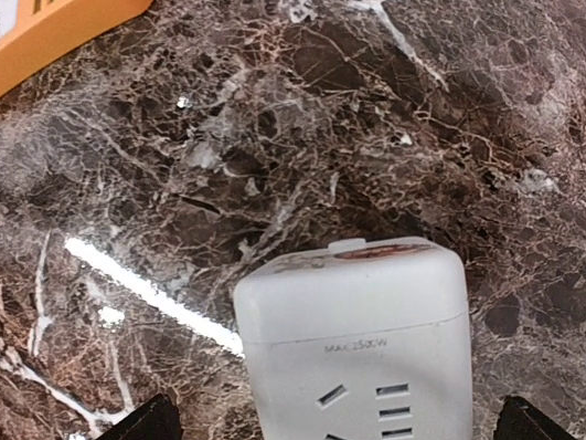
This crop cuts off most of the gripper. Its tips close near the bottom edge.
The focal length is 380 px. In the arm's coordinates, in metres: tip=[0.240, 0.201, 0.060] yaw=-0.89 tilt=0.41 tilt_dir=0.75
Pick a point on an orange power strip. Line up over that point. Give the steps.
Orange power strip: at (53, 8)
Spot straight below the gripper: (339, 423)
Offset right in the picture ≈ -0.118 m
Offset up in the picture ≈ 0.145 m
Picture right, in the arm's axes = (cos(yaw), sin(yaw)) = (cos(-0.89), sin(-0.89)) = (0.629, -0.777)
Picture up, in the arm's axes = (-sin(yaw), cos(yaw)) = (0.777, 0.629)
Move = offset right * picture right + offset up * picture up = -0.118 * (0.629, -0.777) + 0.145 * (0.777, 0.629) = (0.038, 0.183) m
Goal = tip + move = (0.240, 0.201) + (0.038, 0.183) = (0.278, 0.384) m
Distance to move = sqrt(0.038^2 + 0.183^2) = 0.187 m
Lined up already (within 0.02 m)? 0.187 >= 0.02, so no
